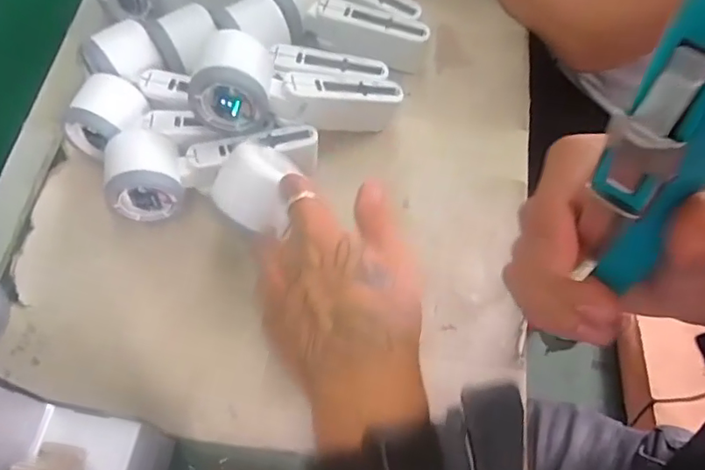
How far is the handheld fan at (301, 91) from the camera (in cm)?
41.4
